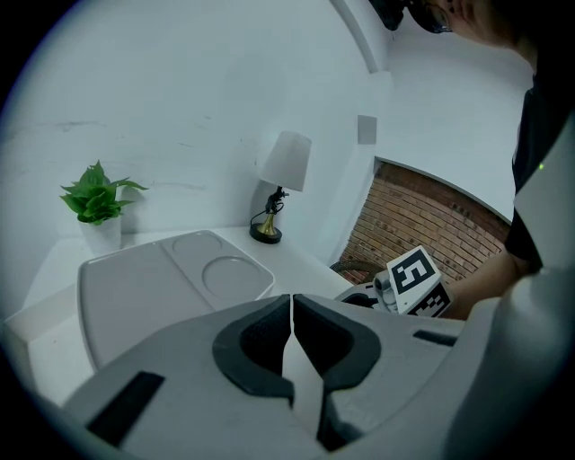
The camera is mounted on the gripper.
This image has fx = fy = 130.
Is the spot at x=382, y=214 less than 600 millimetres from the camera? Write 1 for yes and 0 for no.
0
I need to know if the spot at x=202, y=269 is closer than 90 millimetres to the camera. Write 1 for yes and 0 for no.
0
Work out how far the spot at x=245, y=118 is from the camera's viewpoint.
Approximately 359 millimetres.
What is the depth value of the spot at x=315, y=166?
Approximately 723 millimetres.
